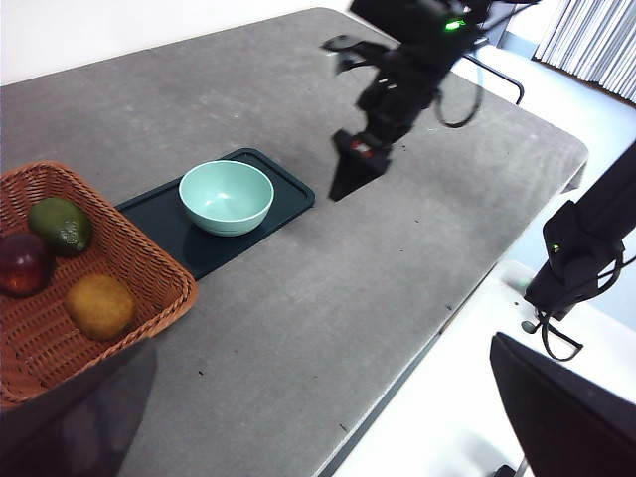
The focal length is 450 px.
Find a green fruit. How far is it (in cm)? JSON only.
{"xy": [59, 224], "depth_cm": 50.2}
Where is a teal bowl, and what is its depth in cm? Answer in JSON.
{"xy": [226, 196], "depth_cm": 64.5}
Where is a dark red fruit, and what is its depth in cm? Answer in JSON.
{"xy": [23, 264], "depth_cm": 46.0}
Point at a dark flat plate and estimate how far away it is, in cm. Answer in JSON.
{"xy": [282, 190], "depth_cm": 69.4}
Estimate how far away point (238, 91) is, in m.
0.869
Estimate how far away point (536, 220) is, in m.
0.772
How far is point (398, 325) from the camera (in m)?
0.563
